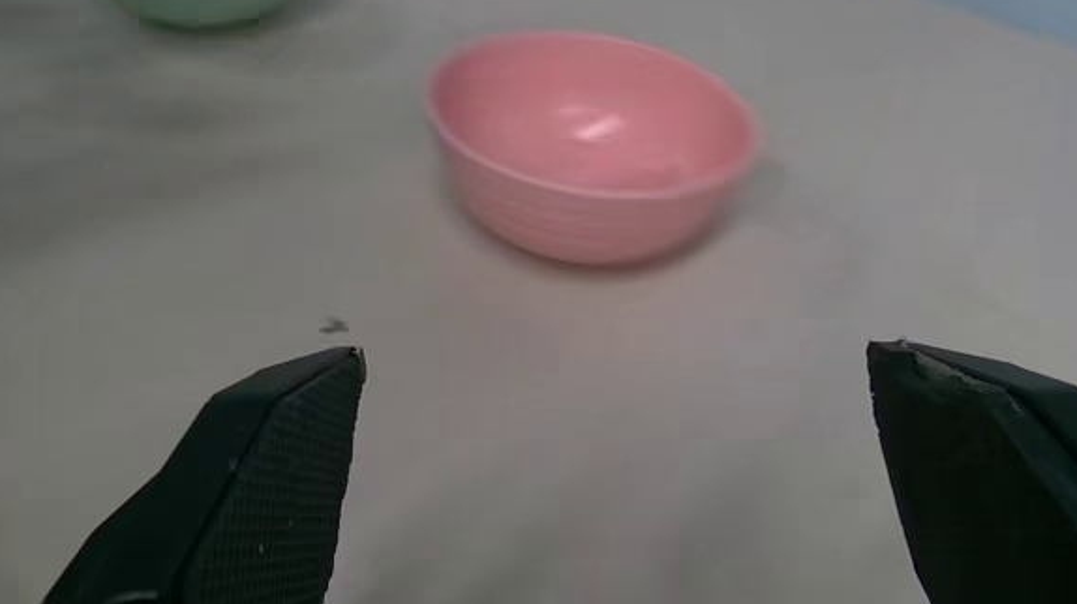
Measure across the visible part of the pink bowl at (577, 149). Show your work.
Real size ≈ 12.3 cm
Edge pixels: (441, 149), (757, 149)
Apparent size = 757 − 441 = 316 px
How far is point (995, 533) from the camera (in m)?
0.070
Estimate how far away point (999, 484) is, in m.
0.069
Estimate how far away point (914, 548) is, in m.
0.087
